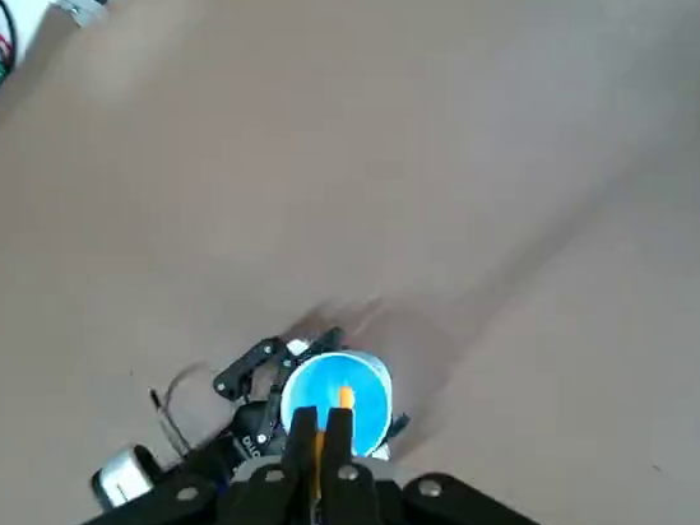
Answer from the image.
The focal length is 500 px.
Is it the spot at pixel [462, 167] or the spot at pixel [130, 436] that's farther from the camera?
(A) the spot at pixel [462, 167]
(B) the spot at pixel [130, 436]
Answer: (B) the spot at pixel [130, 436]
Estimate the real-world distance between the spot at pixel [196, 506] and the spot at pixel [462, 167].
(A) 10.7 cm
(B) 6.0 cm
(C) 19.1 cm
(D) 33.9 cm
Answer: (D) 33.9 cm
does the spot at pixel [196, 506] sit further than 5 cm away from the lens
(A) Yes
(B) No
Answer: (A) Yes
